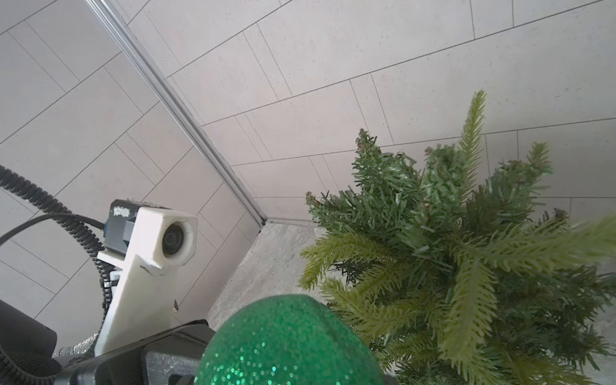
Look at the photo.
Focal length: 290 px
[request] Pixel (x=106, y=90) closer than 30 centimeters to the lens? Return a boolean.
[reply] false
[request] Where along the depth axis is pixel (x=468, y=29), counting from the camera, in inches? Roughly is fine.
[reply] 15 inches
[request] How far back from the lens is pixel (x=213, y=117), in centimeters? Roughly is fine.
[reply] 74 centimeters
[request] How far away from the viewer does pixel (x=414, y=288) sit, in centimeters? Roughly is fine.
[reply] 22 centimeters
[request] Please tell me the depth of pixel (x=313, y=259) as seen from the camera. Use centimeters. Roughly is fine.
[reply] 20 centimeters
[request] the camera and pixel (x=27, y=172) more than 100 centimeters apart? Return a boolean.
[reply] false
